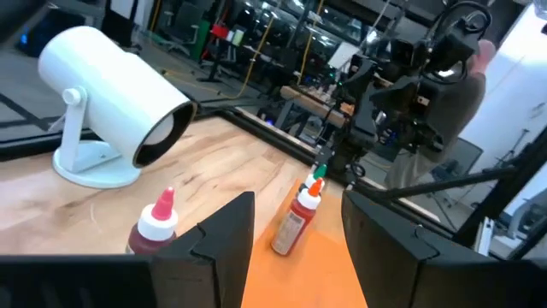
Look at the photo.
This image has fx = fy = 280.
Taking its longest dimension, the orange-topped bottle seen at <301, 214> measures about 5in.
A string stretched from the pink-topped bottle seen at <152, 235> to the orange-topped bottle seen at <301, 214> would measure 8in.
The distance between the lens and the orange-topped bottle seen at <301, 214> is 14in.
